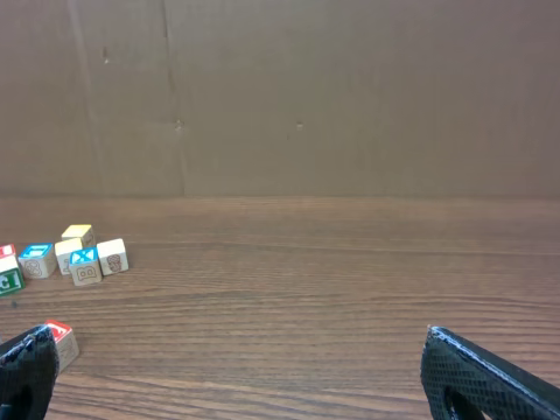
Q1. How far is the cube near <36, 258> beyond where the jaws currently end, along the gripper axis (cm)? Roughly is fine.
A1. 30 cm

Q2. How far is the pale block near <70, 245> beyond where the jaws currently end, along the gripper axis (cm)? Roughly is fine.
A2. 32 cm

Q3. Could you work out how far sideways the hand needs to shift to line up with the pale block near <70, 245> (cm)? Roughly is fine.
A3. 20 cm to the left

Q4. Left or right: which way must the jaws travel to line up with the cube near <36, 258>?
A4. Left

